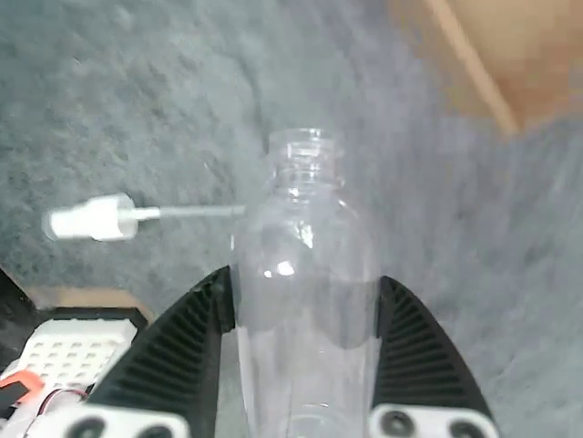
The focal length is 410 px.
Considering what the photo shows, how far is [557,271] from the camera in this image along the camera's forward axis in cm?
23.9

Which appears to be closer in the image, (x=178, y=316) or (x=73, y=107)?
(x=178, y=316)

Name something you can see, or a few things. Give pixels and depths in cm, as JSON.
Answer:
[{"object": "box", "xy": [510, 56], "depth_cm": 19.5}]

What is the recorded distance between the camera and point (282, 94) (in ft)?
0.66

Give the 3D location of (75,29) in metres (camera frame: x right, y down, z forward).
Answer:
(-0.103, -0.087, 0.188)

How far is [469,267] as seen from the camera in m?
0.24

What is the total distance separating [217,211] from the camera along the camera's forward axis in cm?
22.3

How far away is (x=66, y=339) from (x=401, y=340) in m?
0.21

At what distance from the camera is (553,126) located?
208 millimetres

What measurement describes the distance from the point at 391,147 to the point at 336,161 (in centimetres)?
2.9

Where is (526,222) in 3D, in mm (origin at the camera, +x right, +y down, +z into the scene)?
(124, 1, 228)

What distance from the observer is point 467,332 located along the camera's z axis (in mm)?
256

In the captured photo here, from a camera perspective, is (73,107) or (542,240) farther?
(542,240)

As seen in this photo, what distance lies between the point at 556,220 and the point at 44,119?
0.27 metres

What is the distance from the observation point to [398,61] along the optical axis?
0.20m

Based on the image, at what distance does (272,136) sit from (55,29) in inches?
4.34

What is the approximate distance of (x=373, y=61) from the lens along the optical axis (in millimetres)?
196

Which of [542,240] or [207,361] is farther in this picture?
[542,240]
